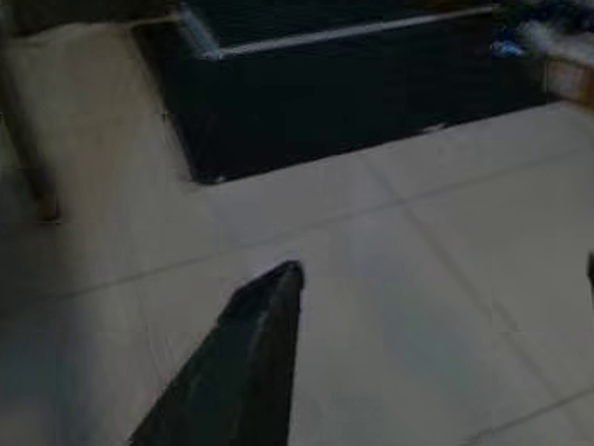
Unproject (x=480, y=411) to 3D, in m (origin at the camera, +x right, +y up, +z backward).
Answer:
(0.267, -0.273, -0.995)

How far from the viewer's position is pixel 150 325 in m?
1.17

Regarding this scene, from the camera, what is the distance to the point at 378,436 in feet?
3.22

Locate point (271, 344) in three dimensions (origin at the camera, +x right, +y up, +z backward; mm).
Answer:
(-3, -16, -94)

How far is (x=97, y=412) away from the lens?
104.9 centimetres

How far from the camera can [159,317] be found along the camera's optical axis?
117.6 cm

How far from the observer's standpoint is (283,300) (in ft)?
0.35

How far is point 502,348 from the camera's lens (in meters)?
1.07

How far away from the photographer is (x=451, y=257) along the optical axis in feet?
4.06

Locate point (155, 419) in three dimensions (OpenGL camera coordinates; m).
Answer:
(-0.016, -0.022, -0.083)

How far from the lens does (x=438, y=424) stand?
98.6 cm

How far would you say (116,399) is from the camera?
1065 millimetres

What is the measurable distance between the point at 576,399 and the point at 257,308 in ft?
3.35
